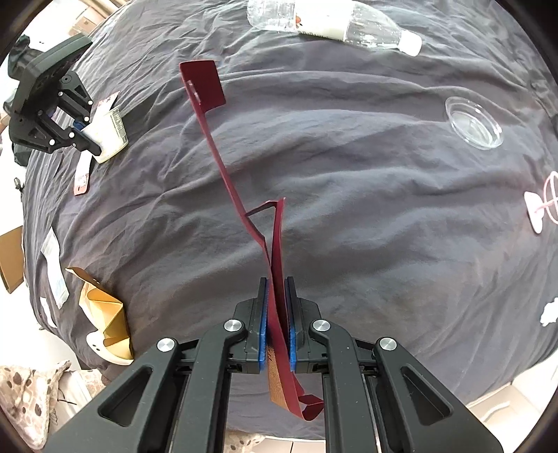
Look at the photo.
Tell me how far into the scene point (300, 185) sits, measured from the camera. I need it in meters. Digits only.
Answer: 0.167
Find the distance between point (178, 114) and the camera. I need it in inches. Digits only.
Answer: 7.9
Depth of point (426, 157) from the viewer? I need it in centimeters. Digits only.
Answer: 14.4
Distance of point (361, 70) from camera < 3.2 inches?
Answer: no
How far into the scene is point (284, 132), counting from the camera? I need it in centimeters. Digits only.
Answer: 16.9
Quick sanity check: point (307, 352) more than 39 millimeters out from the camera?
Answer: yes
